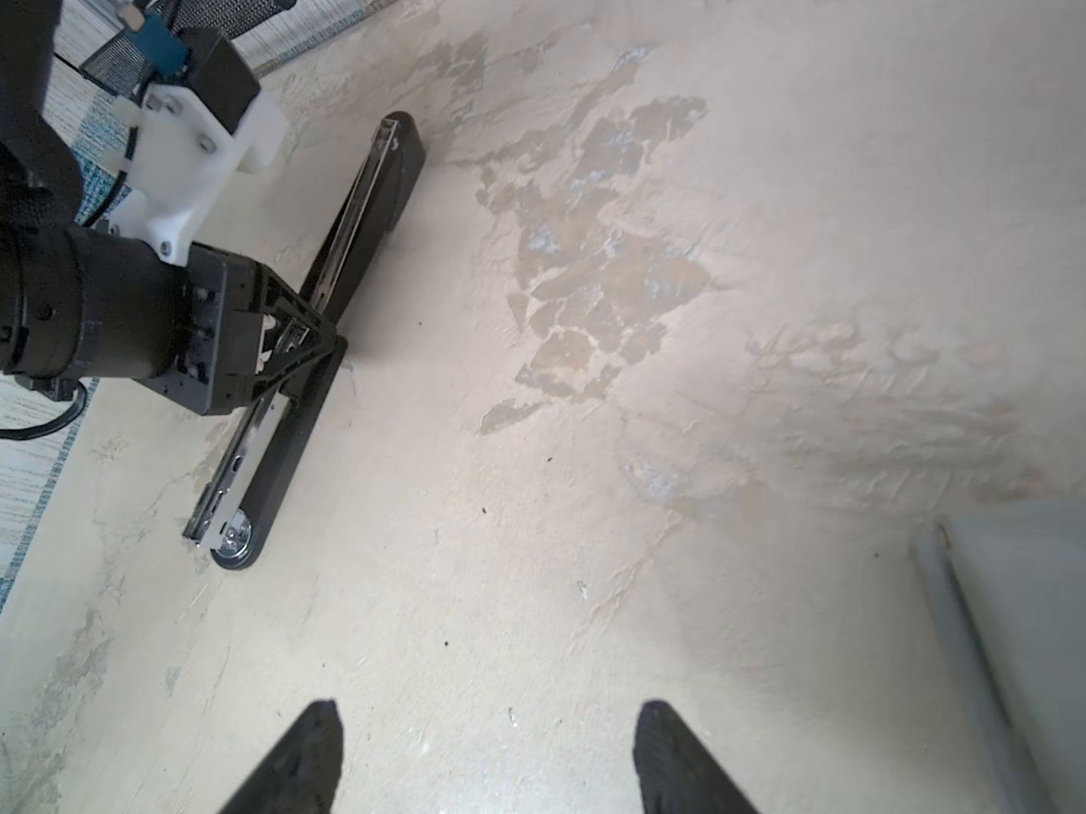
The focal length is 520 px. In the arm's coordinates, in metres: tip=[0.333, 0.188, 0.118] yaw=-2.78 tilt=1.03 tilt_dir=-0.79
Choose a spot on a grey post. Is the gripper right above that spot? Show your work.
Grey post: pixel (1071, 666)
Where the gripper would land: (654, 720)
Gap right in the picture ≈ 0.104 m
Gap up in the picture ≈ 0.012 m
Picture right, in the arm's axes = (cos(yaw), sin(yaw)) = (cos(-2.78), sin(-2.78)) = (-0.935, -0.354)
Picture up, in the arm's axes = (-sin(yaw), cos(yaw)) = (0.354, -0.935)
Move = gap right × picture right + gap up × picture up = 0.104 × (-0.935, -0.354) + 0.012 × (0.354, -0.935) = (-0.093, -0.048) m
Goal = tip + move = (0.333, 0.188) + (-0.093, -0.048) = (0.240, 0.140) m
Length of the move = √((-0.093)² + (-0.048)²) = 0.105 m
Lined up (within 0.02 m)? 0.105 ≥ 0.02, so no
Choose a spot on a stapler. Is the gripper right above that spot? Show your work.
Stapler: pixel (271, 459)
Where the gripper would land: (654, 720)
Gap right in the picture ≈ -0.223 m
Gap up in the picture ≈ 0.137 m
Picture right, in the arm's axes = (cos(yaw), sin(yaw)) = (cos(-2.78), sin(-2.78)) = (-0.935, -0.354)
Picture up, in the arm's axes = (-sin(yaw), cos(yaw)) = (0.354, -0.935)
Move = gap right × picture right + gap up × picture up = -0.223 × (-0.935, -0.354) + 0.137 × (0.354, -0.935) = (0.257, -0.049) m
Goal = tip + move = (0.333, 0.188) + (0.257, -0.049) = (0.590, 0.139) m
Length of the move = √(0.257² + (-0.049)²) = 0.262 m
Lined up (within 0.02 m)? 0.262 ≥ 0.02, so no
